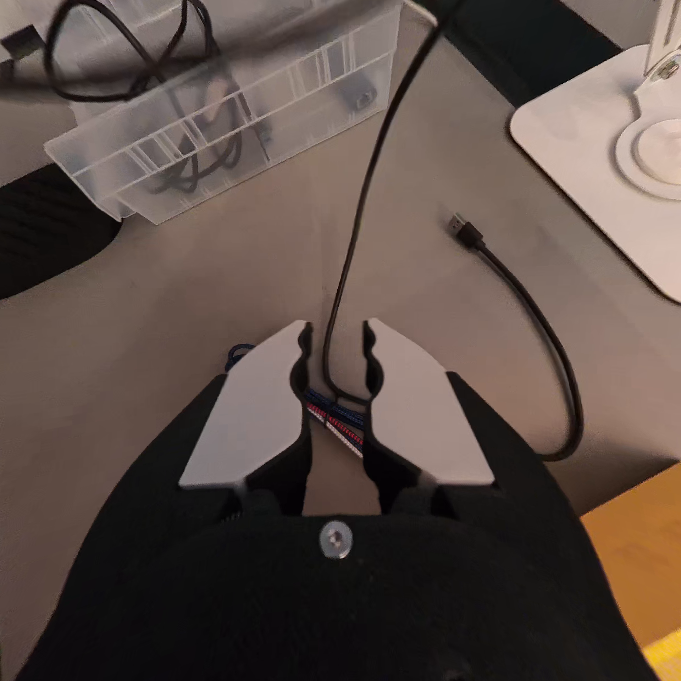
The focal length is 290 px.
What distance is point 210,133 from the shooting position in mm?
235

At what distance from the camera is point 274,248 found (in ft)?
0.881

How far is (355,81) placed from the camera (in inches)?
9.83

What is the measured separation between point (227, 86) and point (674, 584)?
0.363 m

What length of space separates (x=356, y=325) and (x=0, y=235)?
38.0 centimetres

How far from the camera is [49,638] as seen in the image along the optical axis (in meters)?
0.043

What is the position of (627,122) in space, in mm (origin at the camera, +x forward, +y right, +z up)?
(247, 249, 188)

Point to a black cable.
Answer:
[353, 236]

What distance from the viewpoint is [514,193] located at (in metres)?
0.250

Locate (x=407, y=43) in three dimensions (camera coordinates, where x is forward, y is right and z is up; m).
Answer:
(0.311, 0.073, 0.323)

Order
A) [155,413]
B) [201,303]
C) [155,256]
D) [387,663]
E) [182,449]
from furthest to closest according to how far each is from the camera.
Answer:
[155,256] → [201,303] → [155,413] → [182,449] → [387,663]

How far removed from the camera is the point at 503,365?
21.6cm

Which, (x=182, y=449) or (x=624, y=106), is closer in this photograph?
(x=182, y=449)

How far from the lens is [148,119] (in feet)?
0.672

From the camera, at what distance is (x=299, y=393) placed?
105 millimetres

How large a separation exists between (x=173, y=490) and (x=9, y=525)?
0.313m

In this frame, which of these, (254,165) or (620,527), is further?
(254,165)

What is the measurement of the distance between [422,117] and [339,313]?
218 mm
